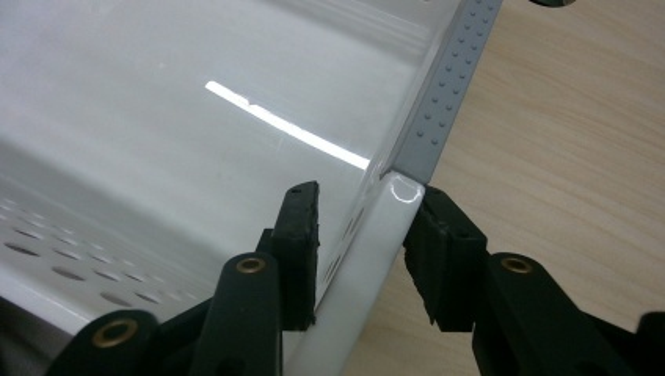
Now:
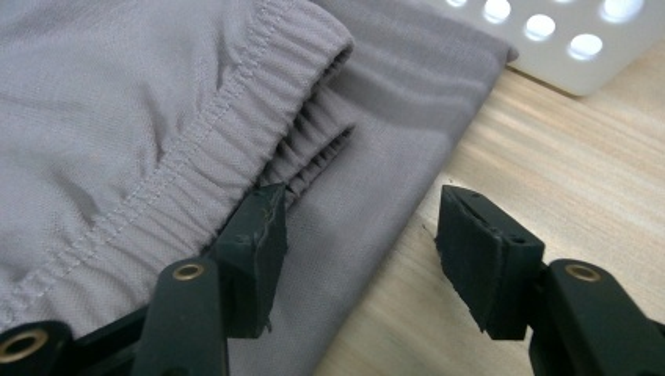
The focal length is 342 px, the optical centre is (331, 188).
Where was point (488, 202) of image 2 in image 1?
on the gripper
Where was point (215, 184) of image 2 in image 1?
moved
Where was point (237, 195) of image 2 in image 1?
moved
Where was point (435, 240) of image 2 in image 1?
moved
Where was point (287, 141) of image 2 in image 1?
moved
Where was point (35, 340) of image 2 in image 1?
on the gripper
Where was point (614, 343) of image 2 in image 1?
on the gripper
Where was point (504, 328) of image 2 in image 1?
on the gripper
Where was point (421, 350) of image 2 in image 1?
out of view
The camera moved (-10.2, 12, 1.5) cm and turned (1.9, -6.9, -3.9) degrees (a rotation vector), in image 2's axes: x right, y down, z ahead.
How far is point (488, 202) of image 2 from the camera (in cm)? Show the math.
Match in image 1: it moves with the camera, so can't triangulate
Depth by eye ≈ 8.3 cm
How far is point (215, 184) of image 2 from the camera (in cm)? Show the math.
Match in image 1: it moved, so can't triangulate
Depth by eye ≈ 9.6 cm
